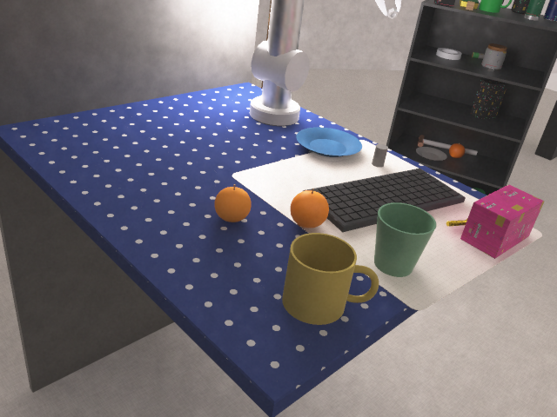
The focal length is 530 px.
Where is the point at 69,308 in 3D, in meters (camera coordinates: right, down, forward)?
(-0.571, 0.274, 1.437)

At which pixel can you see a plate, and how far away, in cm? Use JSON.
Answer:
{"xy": [329, 142], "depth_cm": 120.7}

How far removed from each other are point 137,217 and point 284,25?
1.869 ft

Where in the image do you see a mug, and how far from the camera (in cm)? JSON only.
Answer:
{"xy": [319, 287], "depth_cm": 66.5}

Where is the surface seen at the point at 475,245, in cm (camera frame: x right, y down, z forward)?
(33.8, 6.3, 90.2)

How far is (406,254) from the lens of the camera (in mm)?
777

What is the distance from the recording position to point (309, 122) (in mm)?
1305

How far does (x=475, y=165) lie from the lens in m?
2.591

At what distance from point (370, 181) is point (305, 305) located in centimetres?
42.0

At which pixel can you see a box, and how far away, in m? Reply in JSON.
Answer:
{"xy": [501, 220], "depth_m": 0.854}

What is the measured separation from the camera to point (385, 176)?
3.476 ft

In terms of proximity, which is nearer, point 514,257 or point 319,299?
point 319,299

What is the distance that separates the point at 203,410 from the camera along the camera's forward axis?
4.925ft

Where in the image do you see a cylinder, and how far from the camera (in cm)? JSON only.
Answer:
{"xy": [379, 155], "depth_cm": 111.9}

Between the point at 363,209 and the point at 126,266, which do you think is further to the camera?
the point at 363,209

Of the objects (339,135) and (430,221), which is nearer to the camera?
(430,221)

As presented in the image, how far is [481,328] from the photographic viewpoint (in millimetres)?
1941

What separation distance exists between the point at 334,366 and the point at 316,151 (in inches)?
22.08

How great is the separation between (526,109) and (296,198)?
207.2cm

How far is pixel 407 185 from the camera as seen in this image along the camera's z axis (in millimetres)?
1038

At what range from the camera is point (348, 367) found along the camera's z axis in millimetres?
1702
